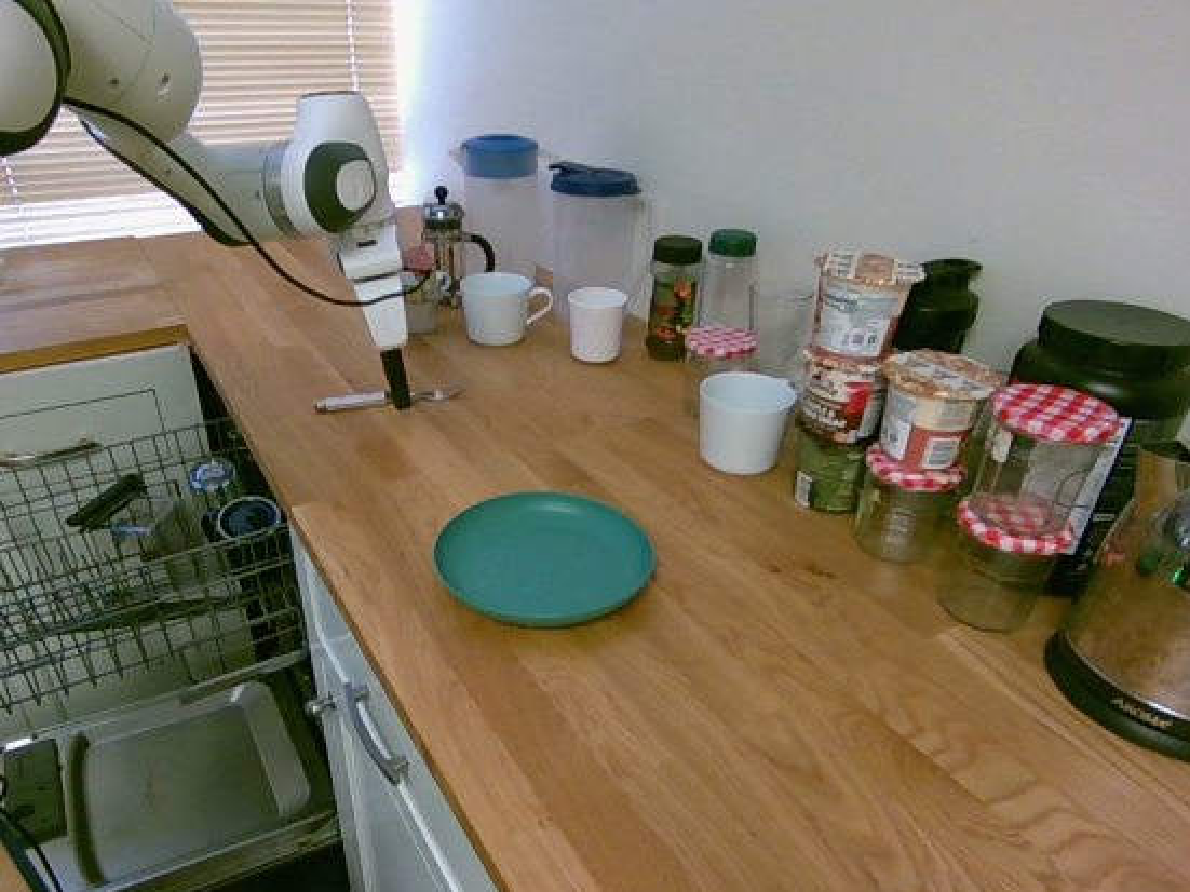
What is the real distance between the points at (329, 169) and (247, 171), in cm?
8.5
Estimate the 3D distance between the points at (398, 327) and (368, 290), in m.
0.050
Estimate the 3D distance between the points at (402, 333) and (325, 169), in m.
0.186
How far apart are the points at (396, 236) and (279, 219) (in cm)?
14.0
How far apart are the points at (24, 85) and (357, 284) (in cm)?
44.2
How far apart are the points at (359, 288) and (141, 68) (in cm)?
32.7
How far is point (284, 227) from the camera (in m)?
0.830
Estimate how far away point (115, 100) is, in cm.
59.5
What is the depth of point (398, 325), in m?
0.909
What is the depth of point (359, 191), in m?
0.839
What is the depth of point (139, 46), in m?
0.578
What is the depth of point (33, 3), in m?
0.468
